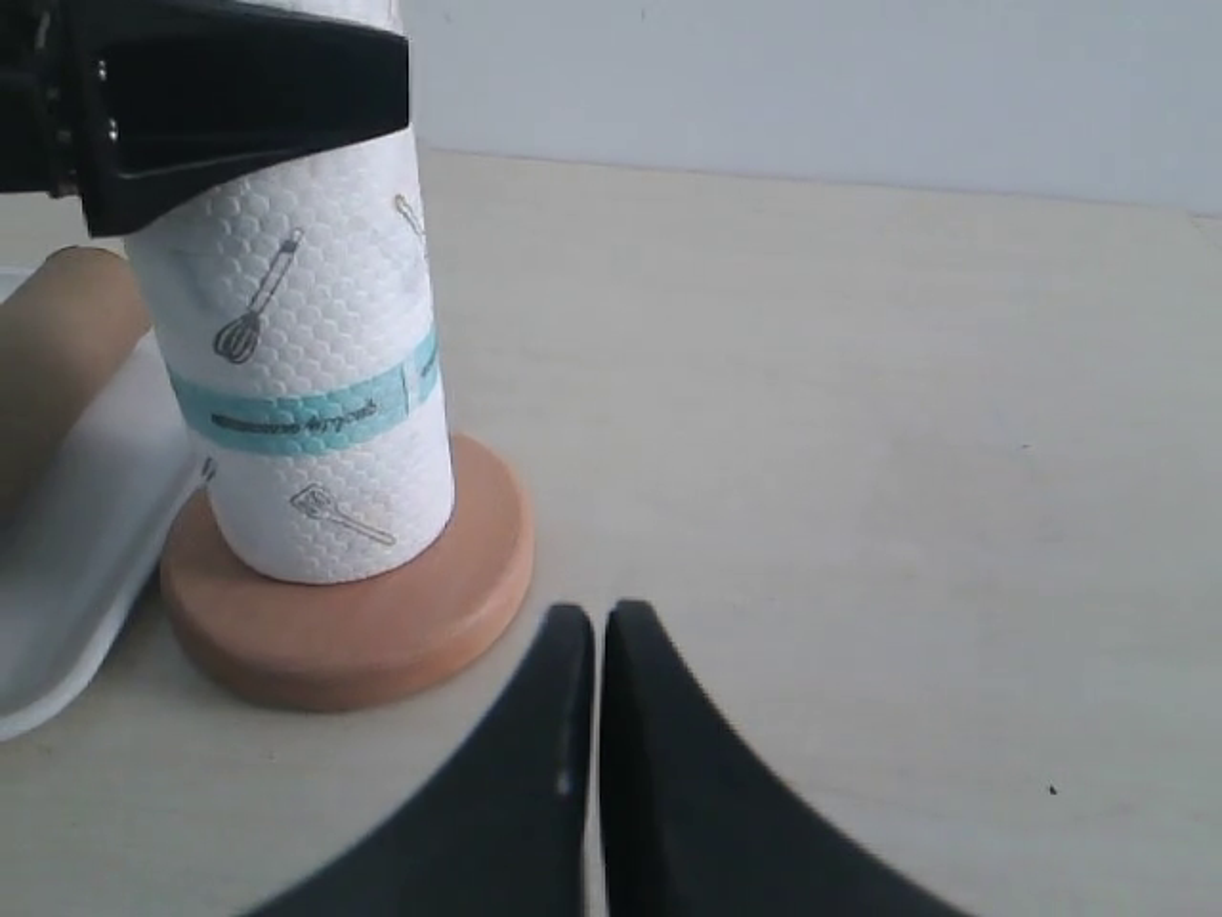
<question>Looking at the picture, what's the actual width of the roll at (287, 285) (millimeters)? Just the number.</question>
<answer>71</answer>
